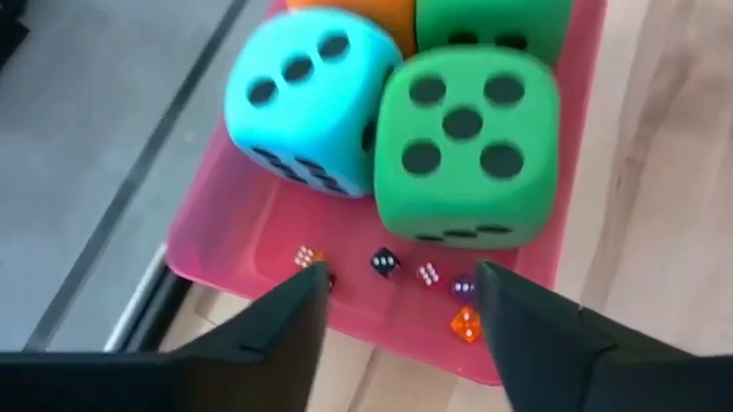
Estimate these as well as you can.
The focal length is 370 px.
If a wipe transition reveals the image starting from the right edge, is the gripper revealed before or after the tiny purple die at (464, 284)?
Answer: after
In a sideways sweep starting at the far left edge of the camera view, does the gripper line up with the orange die at (466, 321) after or before its current spot?
Answer: after
Using the usual image convention with the origin at the top-left corner, which has a smaller row index: the tiny purple die at (464, 284) or the green die at (466, 150)?
Answer: the green die
